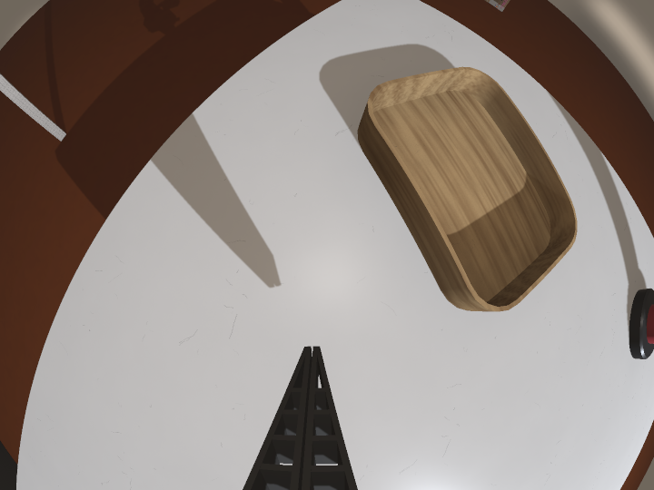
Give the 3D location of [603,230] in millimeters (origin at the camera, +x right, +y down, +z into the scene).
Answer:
(294, -15, 191)

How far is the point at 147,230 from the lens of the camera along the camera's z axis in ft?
0.487

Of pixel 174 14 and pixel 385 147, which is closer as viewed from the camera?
pixel 385 147

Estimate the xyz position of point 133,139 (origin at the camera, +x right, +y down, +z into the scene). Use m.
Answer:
(-0.767, -0.420, 0.863)

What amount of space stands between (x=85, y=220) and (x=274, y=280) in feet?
3.631

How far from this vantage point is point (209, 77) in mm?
944

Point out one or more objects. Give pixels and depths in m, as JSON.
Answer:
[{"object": "tray", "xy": [469, 184], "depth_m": 0.173}]

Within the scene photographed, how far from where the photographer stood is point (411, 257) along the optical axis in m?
0.162

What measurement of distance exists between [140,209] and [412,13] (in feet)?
1.036

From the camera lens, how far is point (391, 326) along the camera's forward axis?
0.153 meters

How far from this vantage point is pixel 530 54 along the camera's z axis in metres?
1.260

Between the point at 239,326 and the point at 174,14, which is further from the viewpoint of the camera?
the point at 174,14

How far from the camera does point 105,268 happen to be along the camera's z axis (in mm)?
141

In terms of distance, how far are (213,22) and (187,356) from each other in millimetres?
1579

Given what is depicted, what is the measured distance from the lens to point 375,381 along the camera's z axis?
146 millimetres

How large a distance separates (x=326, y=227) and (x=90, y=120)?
1.415m

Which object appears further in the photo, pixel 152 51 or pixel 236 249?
pixel 152 51

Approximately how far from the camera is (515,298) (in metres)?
0.135
